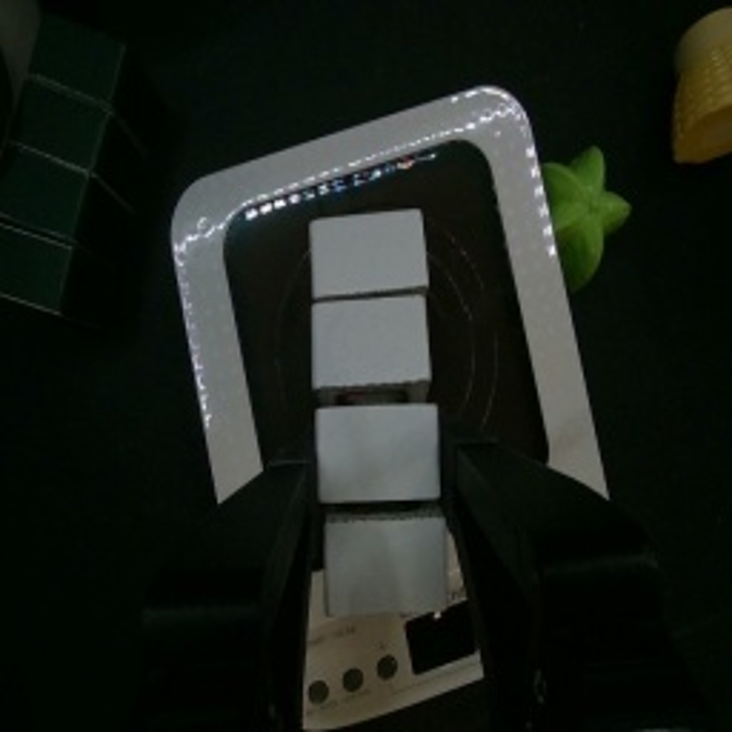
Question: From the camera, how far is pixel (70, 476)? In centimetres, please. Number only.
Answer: 20.8

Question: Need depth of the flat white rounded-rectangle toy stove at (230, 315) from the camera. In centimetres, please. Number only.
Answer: 17.4

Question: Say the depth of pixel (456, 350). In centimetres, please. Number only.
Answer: 18.0

